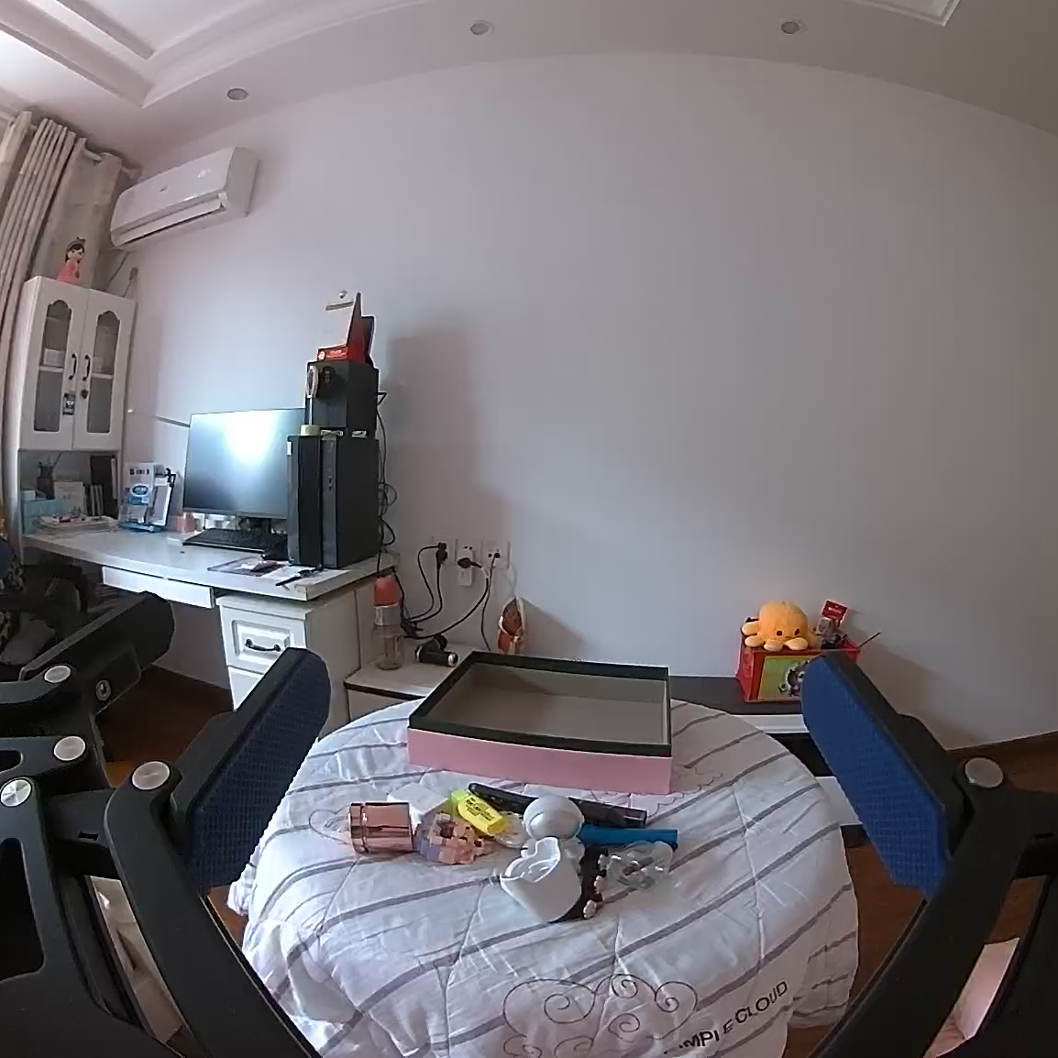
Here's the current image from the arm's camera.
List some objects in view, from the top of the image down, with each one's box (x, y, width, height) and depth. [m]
1. white air conditioner: [110, 148, 148, 100], 1.659 m
2. computer monitor: [182, 407, 121, 112], 1.650 m
3. black computer tower: [288, 434, 92, 135], 1.420 m
4. orange plush toy: [743, 601, 67, 52], 1.405 m
5. pink open box: [407, 653, 265, 141], 0.661 m
6. black marker: [468, 783, 180, 46], 0.431 m
7. yellow highlighter: [451, 790, 57, 47], 0.418 m
8. rose gold cup: [348, 802, 66, 52], 0.381 m
9. blue pen: [578, 824, 100, 24], 0.414 m
10. clear plastic packaging: [605, 841, 69, 49], 0.378 m

